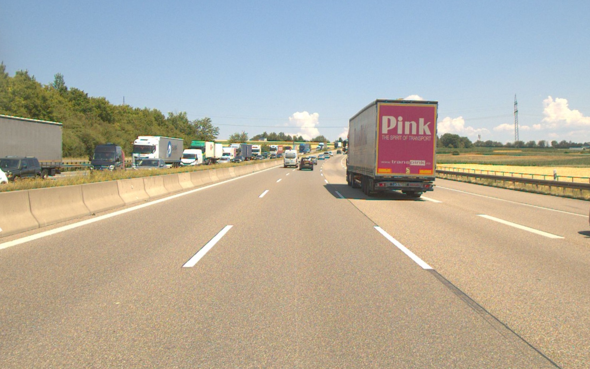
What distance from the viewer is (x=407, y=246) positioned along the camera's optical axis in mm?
11943

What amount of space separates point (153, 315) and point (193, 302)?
66 centimetres

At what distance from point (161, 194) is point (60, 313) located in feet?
67.3

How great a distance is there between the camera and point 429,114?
25.5 meters

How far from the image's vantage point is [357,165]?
34589 millimetres

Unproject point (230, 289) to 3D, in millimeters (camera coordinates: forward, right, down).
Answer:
(7896, -785, 1215)

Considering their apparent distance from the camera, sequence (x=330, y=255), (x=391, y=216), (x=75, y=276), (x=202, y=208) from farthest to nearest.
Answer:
(x=202, y=208) → (x=391, y=216) → (x=330, y=255) → (x=75, y=276)

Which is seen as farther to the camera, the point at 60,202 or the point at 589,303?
the point at 60,202

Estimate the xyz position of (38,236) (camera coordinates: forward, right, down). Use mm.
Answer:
(13016, -5138, 996)

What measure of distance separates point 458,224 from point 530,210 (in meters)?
6.83

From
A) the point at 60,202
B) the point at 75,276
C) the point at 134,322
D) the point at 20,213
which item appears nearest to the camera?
the point at 134,322

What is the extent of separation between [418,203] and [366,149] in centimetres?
639

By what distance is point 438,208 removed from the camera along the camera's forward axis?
2218 centimetres

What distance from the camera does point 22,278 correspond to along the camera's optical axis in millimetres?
8510

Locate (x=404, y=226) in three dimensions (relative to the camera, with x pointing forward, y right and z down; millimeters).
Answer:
(15789, 2704, 981)

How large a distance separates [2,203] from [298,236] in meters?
6.01

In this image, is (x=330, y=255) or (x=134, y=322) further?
(x=330, y=255)

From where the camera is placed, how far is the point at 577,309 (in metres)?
7.00

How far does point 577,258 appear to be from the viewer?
10750mm

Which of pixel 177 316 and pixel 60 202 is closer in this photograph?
pixel 177 316

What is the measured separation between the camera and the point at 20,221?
13.6 m

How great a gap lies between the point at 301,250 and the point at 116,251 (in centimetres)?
318

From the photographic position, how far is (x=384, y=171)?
83.9 ft
